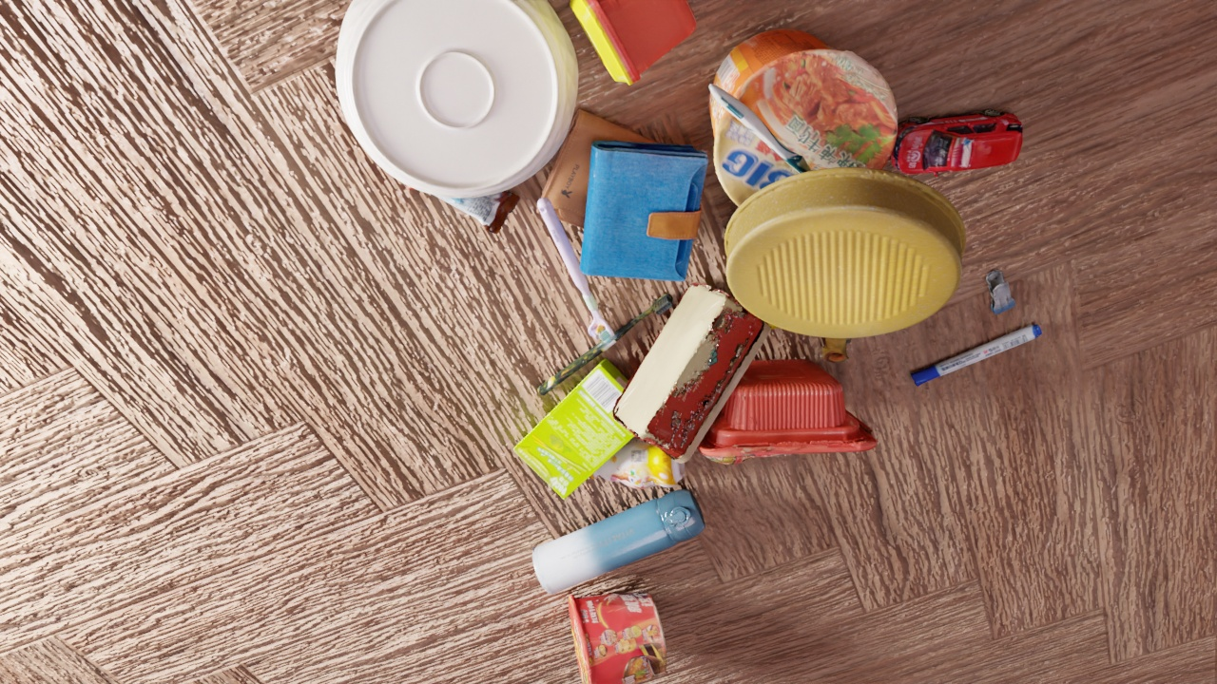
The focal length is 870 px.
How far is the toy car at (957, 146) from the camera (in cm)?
81.5
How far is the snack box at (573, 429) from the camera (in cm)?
97.7
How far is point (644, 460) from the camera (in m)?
0.981
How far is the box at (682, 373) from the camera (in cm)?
88.1
